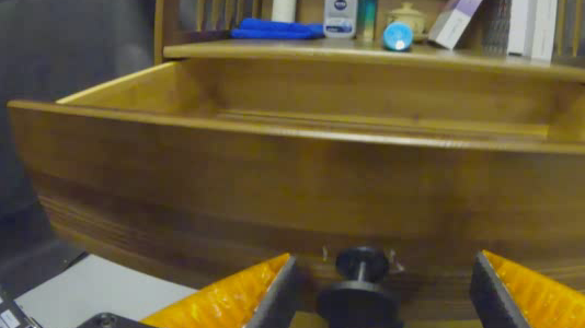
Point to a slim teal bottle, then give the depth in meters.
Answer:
[367,7], 0.606 meters

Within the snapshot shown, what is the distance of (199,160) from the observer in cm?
14.7

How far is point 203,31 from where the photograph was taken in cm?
47.3

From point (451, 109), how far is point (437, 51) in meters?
0.085

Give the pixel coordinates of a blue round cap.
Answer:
(398, 36)

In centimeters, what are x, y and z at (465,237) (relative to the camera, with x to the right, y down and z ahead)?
(7.1, 3.8, 13.5)

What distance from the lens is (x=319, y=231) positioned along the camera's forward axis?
150 mm

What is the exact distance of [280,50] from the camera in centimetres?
36.1

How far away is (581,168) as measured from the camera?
0.106 metres

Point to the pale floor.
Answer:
(99, 287)

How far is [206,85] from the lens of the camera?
0.442 metres

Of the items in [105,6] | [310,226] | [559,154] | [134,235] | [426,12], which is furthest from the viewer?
[105,6]

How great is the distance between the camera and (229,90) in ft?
1.502

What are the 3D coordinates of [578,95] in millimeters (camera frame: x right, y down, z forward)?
(315, -82, 292)

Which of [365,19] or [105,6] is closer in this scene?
[365,19]

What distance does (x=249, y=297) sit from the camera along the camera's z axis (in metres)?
0.119

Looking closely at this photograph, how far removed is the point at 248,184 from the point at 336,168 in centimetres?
3.9

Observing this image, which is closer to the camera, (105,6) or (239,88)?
(239,88)

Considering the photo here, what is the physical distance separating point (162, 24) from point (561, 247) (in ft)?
1.426

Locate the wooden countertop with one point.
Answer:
(515, 61)

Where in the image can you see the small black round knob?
[362,293]

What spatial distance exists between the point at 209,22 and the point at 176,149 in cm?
44.8

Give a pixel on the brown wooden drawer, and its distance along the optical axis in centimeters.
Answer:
[383, 199], 13.4 centimeters
